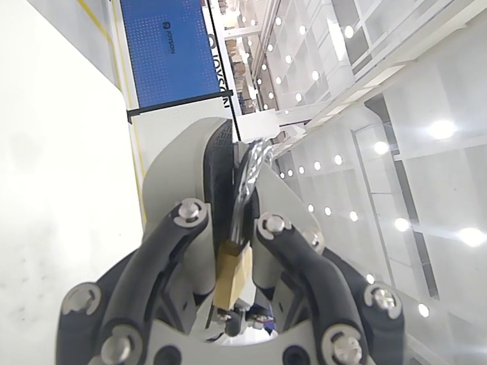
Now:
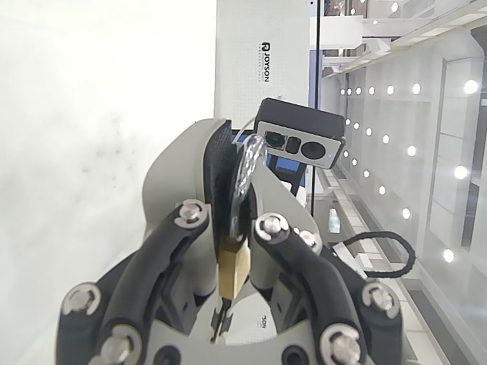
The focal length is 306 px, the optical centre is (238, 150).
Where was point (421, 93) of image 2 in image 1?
[344, 163]
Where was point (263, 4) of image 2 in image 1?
[183, 114]
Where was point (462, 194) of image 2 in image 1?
[411, 245]
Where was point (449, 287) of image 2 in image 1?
[437, 343]
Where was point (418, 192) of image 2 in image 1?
[373, 254]
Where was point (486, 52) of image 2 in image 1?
[382, 117]
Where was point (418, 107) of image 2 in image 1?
[345, 175]
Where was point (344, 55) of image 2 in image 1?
[269, 144]
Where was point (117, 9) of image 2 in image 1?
[11, 143]
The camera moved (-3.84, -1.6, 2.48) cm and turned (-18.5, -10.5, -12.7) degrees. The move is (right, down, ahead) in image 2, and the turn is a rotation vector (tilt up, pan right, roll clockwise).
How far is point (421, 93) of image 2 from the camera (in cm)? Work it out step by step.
In image 1: (344, 163)
Lens distortion: small
With the camera's turn undone = (344, 163) rotated by (18.5, 10.5, 12.7) degrees = (421, 92)
Shift in y = 92 − 93 = -1 px, too small to triangulate
Estimated depth ≈ 512.6 cm
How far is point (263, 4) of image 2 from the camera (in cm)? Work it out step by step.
In image 1: (183, 114)
Lens distortion: small
With the camera's turn undone = (183, 114) rotated by (18.5, 10.5, 12.7) degrees = (259, 2)
Shift in x = 259 − 263 = -4 px, too small to triangulate
Estimated depth ≈ 296.4 cm
